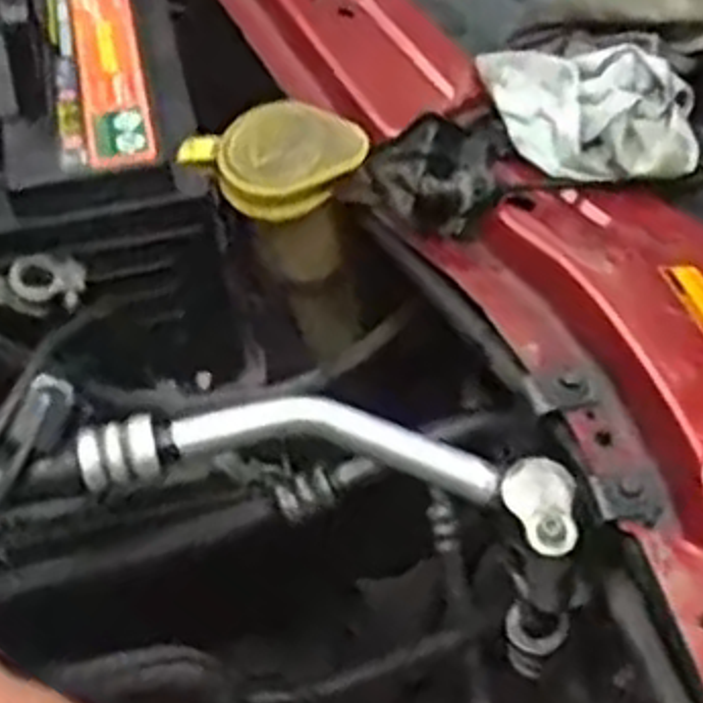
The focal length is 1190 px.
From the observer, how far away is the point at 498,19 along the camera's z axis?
741 mm

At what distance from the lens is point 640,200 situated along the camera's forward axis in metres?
0.606

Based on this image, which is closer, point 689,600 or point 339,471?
point 689,600

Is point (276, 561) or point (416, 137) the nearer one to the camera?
point (416, 137)

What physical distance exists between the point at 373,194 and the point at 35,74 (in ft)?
0.702

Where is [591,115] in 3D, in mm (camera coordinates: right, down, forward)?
(128, -125, 628)

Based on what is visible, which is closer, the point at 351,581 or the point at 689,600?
the point at 689,600

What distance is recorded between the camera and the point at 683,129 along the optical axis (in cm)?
62.9

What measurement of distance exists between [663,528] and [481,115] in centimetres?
29.1

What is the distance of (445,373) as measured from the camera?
2.417 ft

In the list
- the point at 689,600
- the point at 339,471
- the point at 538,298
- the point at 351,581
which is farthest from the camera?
the point at 351,581

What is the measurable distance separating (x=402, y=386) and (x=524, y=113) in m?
0.195

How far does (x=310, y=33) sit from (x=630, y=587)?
363 millimetres

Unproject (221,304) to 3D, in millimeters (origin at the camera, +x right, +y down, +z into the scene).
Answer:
(-80, -29, 749)

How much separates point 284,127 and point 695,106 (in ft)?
0.762

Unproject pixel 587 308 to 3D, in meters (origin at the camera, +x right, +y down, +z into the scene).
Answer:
(0.108, -0.019, 0.538)

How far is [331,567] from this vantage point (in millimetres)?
879

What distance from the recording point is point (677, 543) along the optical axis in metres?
0.460

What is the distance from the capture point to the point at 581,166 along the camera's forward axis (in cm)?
60.9

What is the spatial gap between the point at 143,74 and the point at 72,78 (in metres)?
0.043

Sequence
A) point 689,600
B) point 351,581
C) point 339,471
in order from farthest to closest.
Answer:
point 351,581 > point 339,471 > point 689,600

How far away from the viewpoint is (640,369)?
1.663ft

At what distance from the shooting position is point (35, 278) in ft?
2.142
